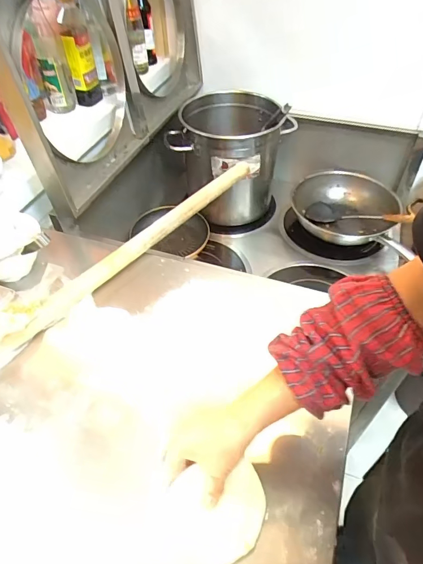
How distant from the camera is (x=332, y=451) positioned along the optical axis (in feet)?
1.617

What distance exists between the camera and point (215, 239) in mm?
1250

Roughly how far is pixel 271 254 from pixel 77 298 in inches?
27.09

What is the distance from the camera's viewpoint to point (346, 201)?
4.296 feet

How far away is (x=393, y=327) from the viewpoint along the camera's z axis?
1.130ft

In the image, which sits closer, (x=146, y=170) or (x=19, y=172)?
(x=19, y=172)

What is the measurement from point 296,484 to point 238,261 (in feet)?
2.627

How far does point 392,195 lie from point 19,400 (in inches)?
48.49

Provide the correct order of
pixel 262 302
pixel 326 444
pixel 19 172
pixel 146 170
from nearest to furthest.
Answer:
pixel 326 444
pixel 262 302
pixel 19 172
pixel 146 170

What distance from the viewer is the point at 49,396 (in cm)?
56.0

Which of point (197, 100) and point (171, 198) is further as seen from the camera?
point (171, 198)

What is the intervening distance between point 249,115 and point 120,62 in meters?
0.473

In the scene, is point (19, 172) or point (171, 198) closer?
point (19, 172)

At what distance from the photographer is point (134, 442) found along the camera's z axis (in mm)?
530

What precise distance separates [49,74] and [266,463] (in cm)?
97.2

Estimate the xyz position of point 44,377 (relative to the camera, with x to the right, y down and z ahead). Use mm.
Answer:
(-247, 141, 573)

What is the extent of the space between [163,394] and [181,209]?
0.377 meters

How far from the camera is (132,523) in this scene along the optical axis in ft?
1.564

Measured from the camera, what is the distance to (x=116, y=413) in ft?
1.798

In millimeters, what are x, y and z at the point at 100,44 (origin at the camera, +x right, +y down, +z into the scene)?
(-288, -619, 1008)

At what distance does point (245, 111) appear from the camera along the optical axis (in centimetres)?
125.9

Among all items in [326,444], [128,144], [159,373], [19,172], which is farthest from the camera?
[128,144]

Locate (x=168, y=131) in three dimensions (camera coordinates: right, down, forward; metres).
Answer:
(-0.129, -0.447, 1.153)
